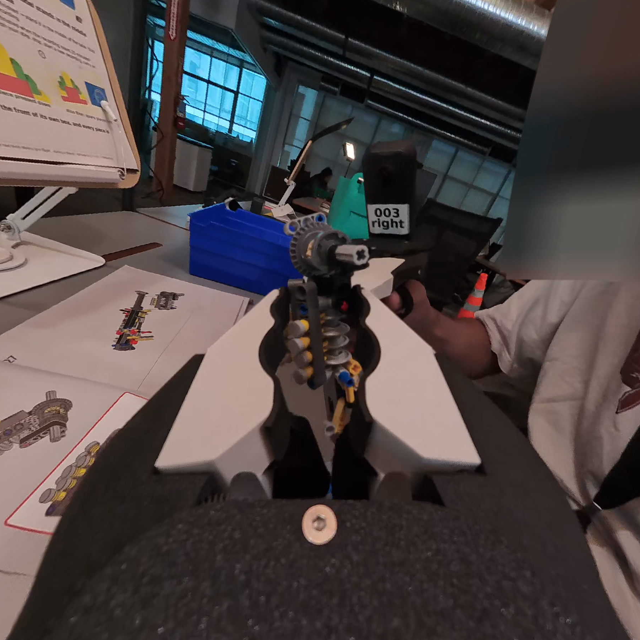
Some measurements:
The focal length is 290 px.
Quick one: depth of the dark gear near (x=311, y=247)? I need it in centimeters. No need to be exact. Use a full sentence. In camera coordinates, the dark gear near (x=311, y=247) has a depth of 14 centimeters.
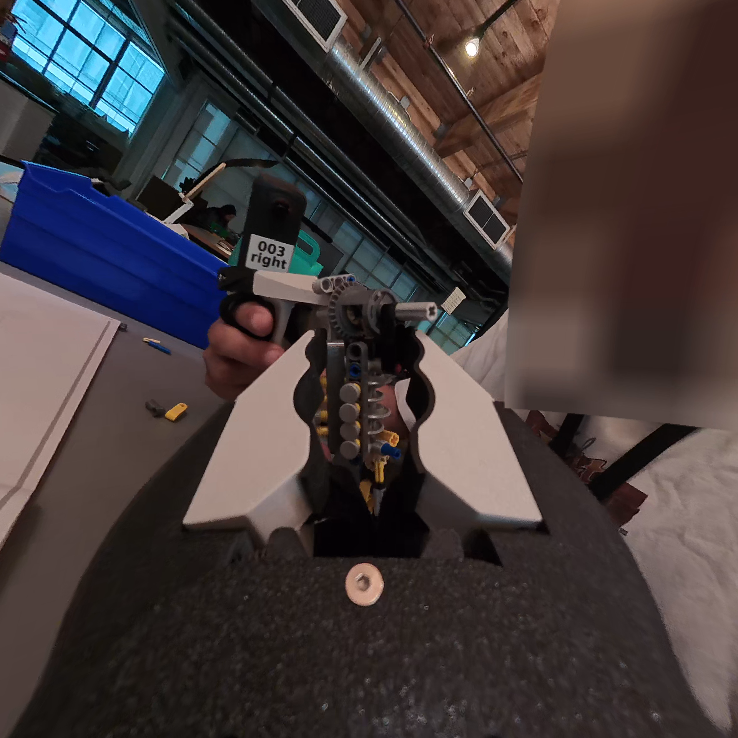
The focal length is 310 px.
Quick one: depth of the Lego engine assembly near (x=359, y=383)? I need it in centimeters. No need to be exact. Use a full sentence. In camera coordinates, the Lego engine assembly near (x=359, y=383) has a depth of 13 centimeters.
